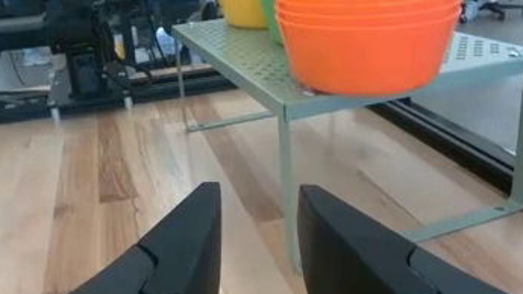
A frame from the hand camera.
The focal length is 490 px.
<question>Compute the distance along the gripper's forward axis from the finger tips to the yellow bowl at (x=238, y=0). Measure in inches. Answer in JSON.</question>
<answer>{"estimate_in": 17.5}</answer>
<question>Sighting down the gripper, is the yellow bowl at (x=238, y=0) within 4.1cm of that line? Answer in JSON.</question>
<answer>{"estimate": true}</answer>
